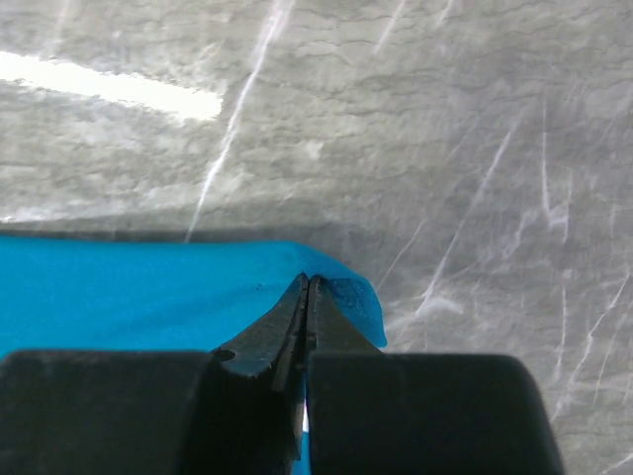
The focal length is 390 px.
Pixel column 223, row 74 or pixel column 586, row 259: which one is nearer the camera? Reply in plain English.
The nearer one is pixel column 223, row 74.
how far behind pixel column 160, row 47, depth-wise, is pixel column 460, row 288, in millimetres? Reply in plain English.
About 38 millimetres further away.
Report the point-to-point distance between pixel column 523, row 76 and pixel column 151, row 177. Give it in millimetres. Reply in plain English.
Close to 166 millimetres.
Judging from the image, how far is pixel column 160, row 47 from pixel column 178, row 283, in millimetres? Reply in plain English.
Somewhere around 102 millimetres.
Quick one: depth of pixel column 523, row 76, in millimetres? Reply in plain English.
That's 164 millimetres.
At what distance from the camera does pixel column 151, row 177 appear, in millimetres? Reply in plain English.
I'd estimate 172 millimetres.
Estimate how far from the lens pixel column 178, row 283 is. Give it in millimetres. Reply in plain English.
Its depth is about 183 millimetres.
